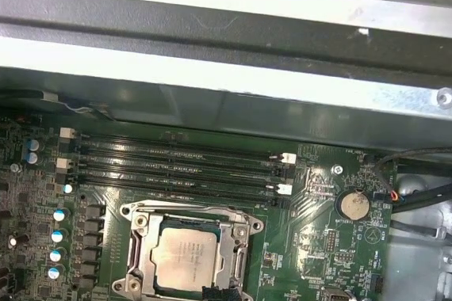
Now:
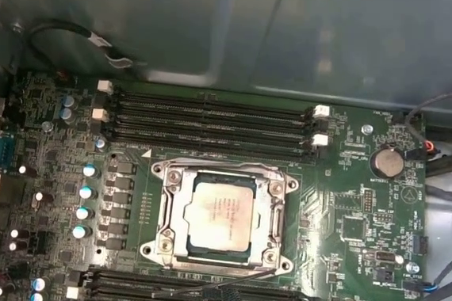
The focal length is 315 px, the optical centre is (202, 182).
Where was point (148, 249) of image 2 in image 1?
[119, 286]
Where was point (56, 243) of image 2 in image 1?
[35, 279]
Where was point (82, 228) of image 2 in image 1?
[56, 269]
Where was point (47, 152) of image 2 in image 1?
[19, 193]
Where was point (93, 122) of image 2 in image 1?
[58, 171]
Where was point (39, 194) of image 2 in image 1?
[13, 239]
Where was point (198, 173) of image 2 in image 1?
[164, 217]
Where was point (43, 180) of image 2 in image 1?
[17, 221]
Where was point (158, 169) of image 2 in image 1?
[126, 211]
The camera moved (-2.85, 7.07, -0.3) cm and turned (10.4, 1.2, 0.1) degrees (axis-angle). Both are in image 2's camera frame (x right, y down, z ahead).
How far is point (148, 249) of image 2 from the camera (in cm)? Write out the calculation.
In image 1: (119, 286)
Lens distortion: small
Without the rotation = (119, 286) rotated by (-10.4, -1.2, -0.1) degrees = (105, 355)
Shift in y = 355 - 249 = 106 px
Pixels from centre = 355 - 182 = 173 px
Depth = (focal length * move down - pixels from centre * move ahead) / shift = (315 * 7.07 - 173 * (-0.3)) / 106 = (2227.05 - (-51.9)) / 106 = 2278.95 / 106 = 21.5 cm
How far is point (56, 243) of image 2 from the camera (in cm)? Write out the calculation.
In image 1: (35, 279)
Lens distortion: small
Without the rotation = (35, 279) rotated by (-10.4, -1.2, -0.1) degrees = (13, 348)
Shift in y = 348 - 243 = 105 px
Pixels from centre = 348 - 182 = 166 px
Depth = (focal length * move down - pixels from centre * move ahead) / shift = (315 * 7.07 - 166 * (-0.3)) / 105 = (2227.05 - (-49.8)) / 105 = 2276.85 / 105 = 21.7 cm
